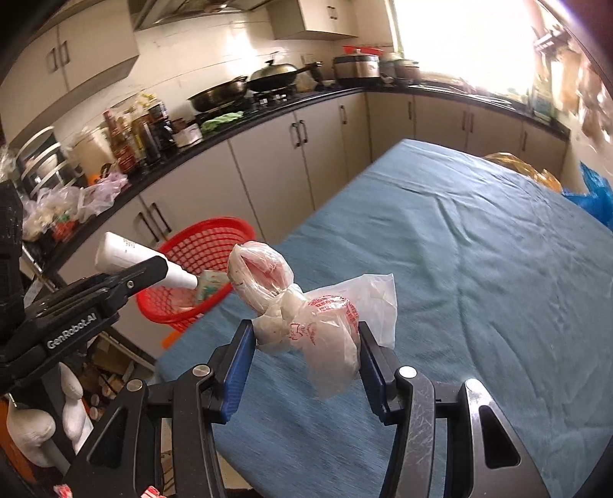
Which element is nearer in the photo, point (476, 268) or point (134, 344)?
point (476, 268)

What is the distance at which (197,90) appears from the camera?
0.98 m

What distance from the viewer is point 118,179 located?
1.807ft

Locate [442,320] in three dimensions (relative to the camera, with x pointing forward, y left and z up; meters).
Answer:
(0.194, -0.136, -0.054)

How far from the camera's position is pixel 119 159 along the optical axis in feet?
1.97

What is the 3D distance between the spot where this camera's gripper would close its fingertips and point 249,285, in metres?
0.04

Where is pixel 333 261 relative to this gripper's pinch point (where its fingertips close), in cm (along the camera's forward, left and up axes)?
(14.1, -3.6, 4.0)

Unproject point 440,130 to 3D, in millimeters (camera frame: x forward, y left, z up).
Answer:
(1139, -891, 864)

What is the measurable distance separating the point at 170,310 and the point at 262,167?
79.5 centimetres

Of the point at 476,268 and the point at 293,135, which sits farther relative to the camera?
the point at 293,135

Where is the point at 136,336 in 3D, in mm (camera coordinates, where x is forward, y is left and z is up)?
(756, 679, -297)

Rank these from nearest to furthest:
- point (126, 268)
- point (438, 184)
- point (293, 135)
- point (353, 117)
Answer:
1. point (126, 268)
2. point (438, 184)
3. point (293, 135)
4. point (353, 117)

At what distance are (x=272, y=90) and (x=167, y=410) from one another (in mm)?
1470

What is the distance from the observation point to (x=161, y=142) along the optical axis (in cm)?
72.2

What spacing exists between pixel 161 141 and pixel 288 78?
79.2 cm

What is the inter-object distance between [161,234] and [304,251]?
0.67m

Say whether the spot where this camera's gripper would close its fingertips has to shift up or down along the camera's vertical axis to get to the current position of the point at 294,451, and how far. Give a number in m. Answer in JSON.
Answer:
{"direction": "down", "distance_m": 0.110}

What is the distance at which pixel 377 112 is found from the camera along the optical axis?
52.81 inches

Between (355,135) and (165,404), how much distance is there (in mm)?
1670

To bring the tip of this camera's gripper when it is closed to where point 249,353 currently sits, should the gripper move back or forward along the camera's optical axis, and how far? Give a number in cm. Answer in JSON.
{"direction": "back", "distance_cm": 2.8}

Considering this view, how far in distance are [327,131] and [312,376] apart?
1353 millimetres

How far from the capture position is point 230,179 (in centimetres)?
86.6

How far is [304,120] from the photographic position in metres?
1.02

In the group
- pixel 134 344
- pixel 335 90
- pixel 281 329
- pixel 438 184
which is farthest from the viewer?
pixel 335 90

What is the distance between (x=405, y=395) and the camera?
0.215 feet

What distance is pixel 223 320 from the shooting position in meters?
0.24

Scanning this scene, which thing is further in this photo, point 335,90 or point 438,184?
point 335,90
